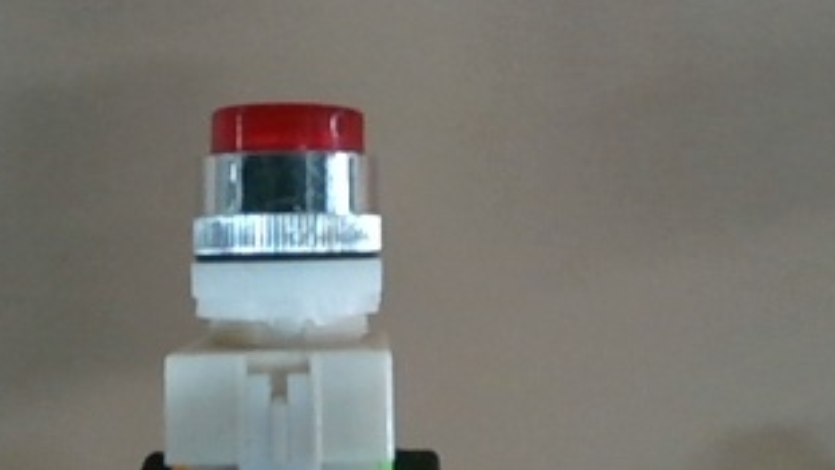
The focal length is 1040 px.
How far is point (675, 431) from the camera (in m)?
0.307
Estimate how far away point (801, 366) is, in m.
0.301
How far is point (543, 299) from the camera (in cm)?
28.9
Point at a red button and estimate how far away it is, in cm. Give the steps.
Pixel: (251, 127)
Edges: (213, 127), (363, 127)
Apparent span = 363 - 213 = 150 px
Actual span ≈ 2.2 cm
Depth = focal length × actual span / apparent span = 1040 × 2.2 / 150 = 15.3 cm
